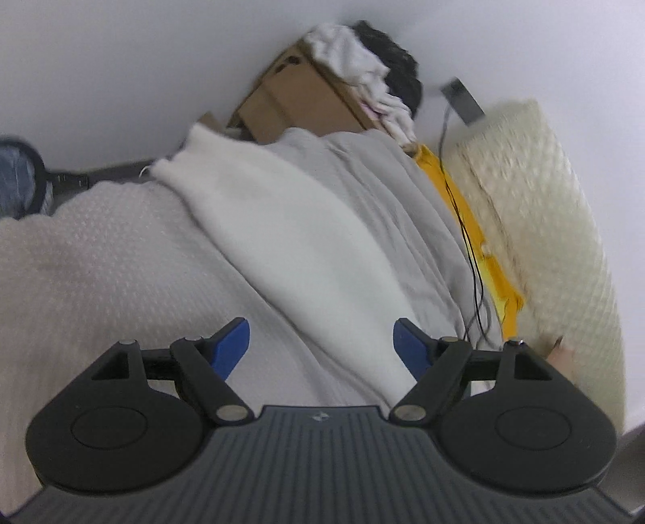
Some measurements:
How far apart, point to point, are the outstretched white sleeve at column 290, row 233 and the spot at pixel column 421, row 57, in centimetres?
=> 105.0 cm
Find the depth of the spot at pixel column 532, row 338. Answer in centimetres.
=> 92.7 cm
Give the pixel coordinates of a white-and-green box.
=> not in frame
